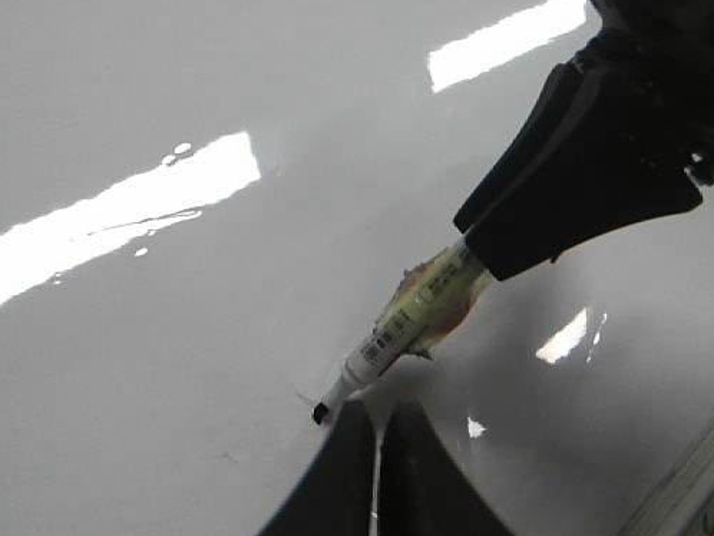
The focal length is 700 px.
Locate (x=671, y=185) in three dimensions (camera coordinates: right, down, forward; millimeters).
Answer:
(101, -26, 225)

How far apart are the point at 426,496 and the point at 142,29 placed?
0.314 metres

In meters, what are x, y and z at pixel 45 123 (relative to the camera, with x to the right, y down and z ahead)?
(-0.129, -0.060, 0.298)

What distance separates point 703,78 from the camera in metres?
0.199

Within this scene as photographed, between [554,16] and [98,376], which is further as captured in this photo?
[554,16]

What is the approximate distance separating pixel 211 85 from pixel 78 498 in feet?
0.632

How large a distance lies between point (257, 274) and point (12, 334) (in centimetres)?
9.3

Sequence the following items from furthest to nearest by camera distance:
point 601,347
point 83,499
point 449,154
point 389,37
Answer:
point 389,37 > point 449,154 > point 601,347 > point 83,499

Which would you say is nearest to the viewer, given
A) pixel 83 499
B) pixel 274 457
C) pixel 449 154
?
pixel 83 499

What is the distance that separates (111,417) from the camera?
25.2cm

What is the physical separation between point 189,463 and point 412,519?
191 millimetres

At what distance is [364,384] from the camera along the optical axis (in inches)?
10.99

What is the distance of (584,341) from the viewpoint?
34.4 centimetres

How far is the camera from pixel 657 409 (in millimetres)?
340

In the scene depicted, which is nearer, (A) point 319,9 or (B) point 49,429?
(B) point 49,429

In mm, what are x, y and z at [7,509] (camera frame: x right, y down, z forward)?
(-109, 76, 229)

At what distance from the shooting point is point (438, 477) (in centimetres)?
8.8

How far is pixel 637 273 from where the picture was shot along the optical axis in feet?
1.248

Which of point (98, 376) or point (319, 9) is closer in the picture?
point (98, 376)

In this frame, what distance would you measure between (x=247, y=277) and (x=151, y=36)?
13.4cm

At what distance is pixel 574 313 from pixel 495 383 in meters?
0.065

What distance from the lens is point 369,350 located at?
26.9cm

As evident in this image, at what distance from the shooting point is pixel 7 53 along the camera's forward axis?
30.9 centimetres
